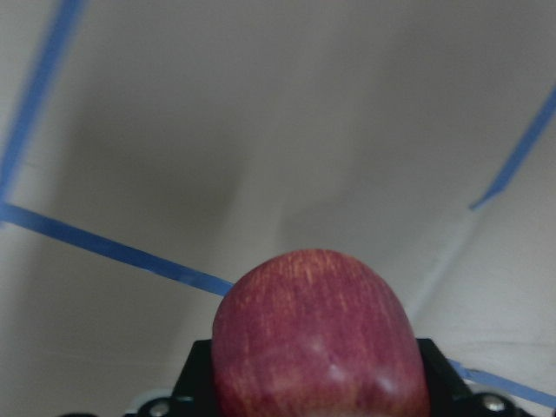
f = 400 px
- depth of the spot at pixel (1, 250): 21 cm
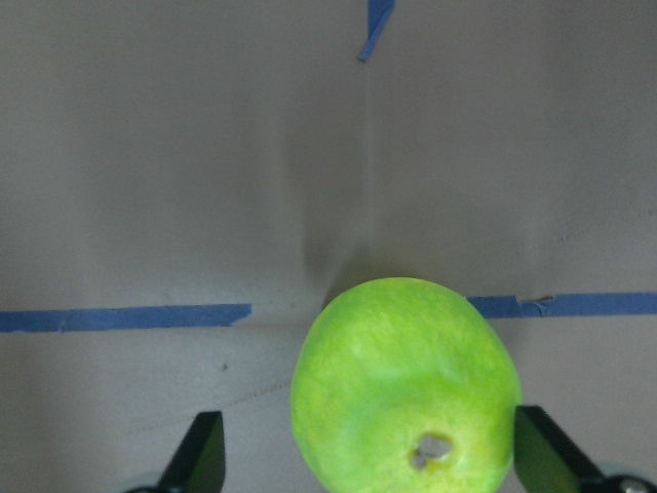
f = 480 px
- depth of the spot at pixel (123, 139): 19 cm
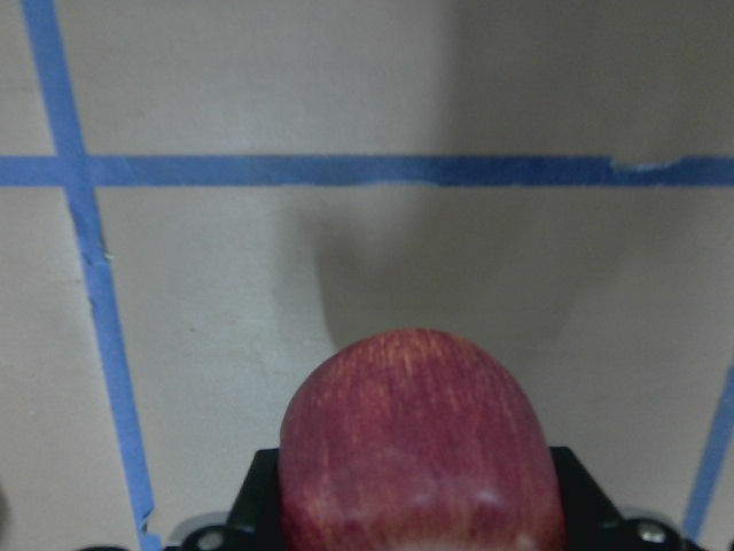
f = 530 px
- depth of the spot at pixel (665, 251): 19 cm
